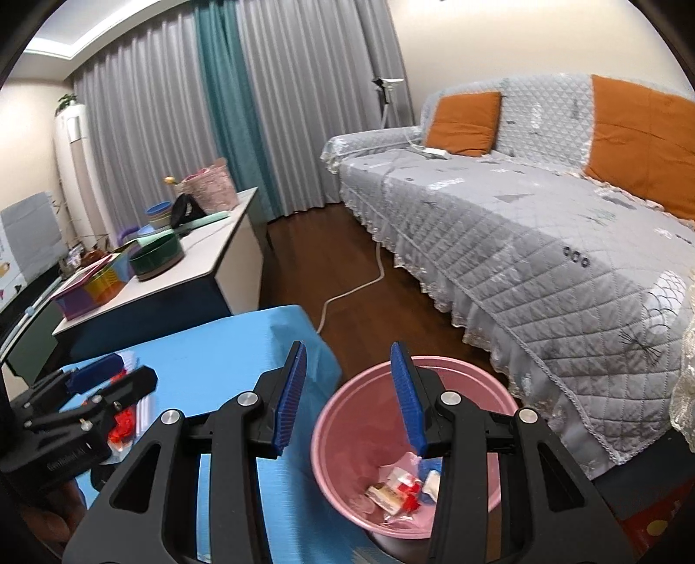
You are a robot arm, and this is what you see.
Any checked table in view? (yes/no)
no

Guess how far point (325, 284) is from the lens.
approximately 115.9 cm

